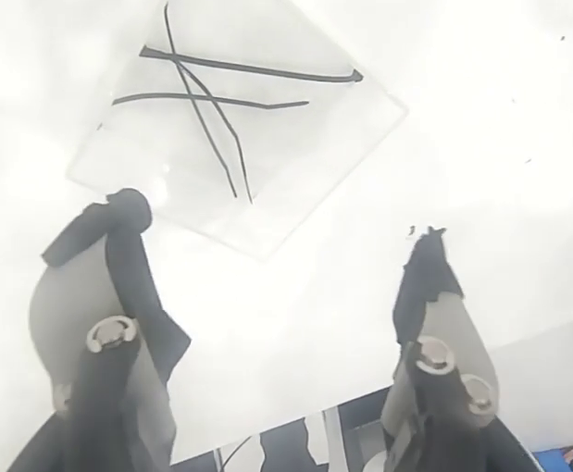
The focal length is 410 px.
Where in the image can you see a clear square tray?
[340,159]

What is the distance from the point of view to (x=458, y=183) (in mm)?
249

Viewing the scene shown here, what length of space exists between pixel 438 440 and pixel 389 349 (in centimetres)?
30.0

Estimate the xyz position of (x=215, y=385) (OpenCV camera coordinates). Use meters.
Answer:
(-0.061, 0.127, 0.342)

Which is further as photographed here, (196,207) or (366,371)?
(366,371)

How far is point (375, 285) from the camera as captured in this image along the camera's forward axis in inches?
11.69

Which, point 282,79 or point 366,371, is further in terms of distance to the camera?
point 366,371

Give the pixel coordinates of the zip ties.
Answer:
[212,98]

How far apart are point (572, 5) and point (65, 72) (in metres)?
0.221

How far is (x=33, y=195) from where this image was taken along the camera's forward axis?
0.641ft

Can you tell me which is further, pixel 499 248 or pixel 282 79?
pixel 499 248

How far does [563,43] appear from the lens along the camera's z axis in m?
0.203

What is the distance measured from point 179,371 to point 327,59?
0.817ft

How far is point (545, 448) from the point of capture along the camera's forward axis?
3.268 metres

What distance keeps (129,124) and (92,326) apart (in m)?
0.122

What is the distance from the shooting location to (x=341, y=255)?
269 millimetres

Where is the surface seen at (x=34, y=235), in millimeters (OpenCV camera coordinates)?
(-129, 1, 209)

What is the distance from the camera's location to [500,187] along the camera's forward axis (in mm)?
258

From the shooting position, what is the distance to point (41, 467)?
71mm
